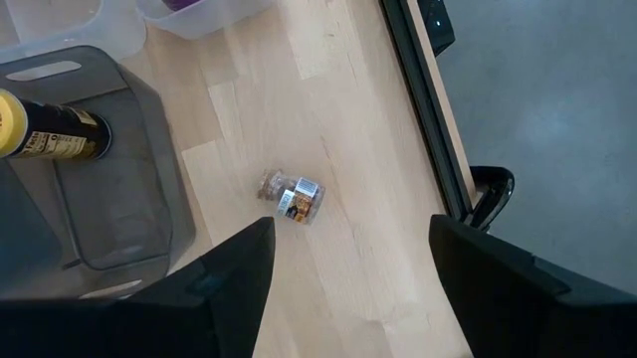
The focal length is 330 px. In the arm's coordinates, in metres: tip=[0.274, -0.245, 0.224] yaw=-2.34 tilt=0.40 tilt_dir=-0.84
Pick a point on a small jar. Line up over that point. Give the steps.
Small jar: pixel (297, 193)
Going straight down, the gripper lands at: (322, 206)
Error right in the image ≈ -0.024 m
Error up in the image ≈ 0.012 m
Image right, in the arm's axes = (cos(yaw), sin(yaw)) = (cos(-2.34), sin(-2.34)) = (-0.696, -0.718)
Image up, in the arm's axes = (-sin(yaw), cos(yaw)) = (0.718, -0.696)
Move = error right · image right + error up · image up = -0.024 · (-0.696, -0.718) + 0.012 · (0.718, -0.696) = (0.025, 0.009) m
Target = tip + move = (0.274, -0.245) + (0.025, 0.009) = (0.299, -0.236) m
Length of the move = √(0.025² + 0.009²) = 0.027 m
Lined up before moving (within 0.02 m)? 0.027 ≥ 0.02, so no
